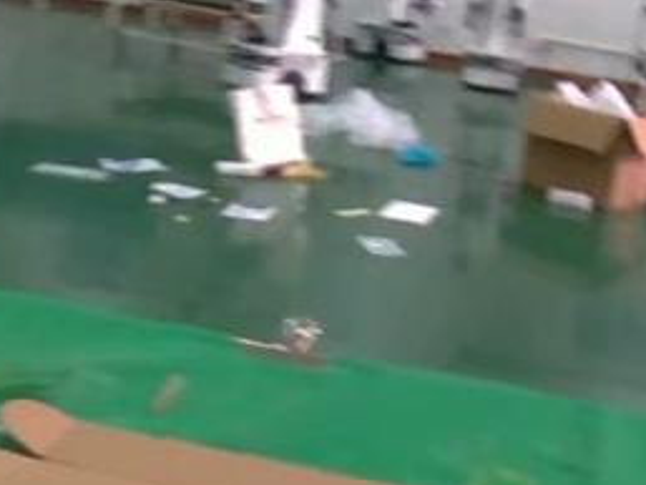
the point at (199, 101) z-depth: 208.0 in
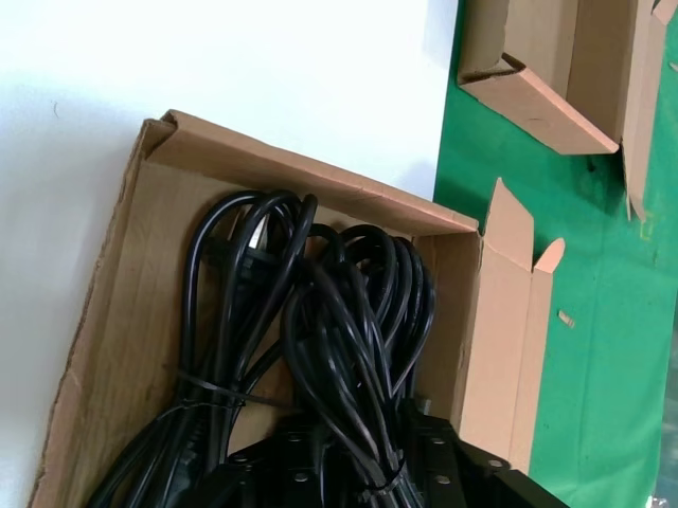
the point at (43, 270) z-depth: 6.5 in
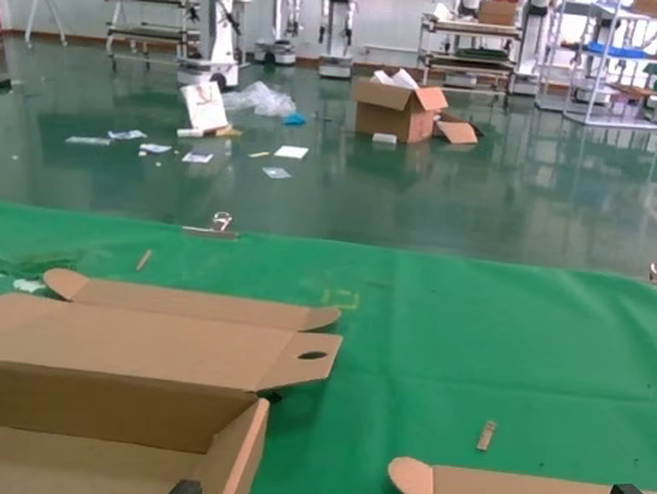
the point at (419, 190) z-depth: 136.7 in
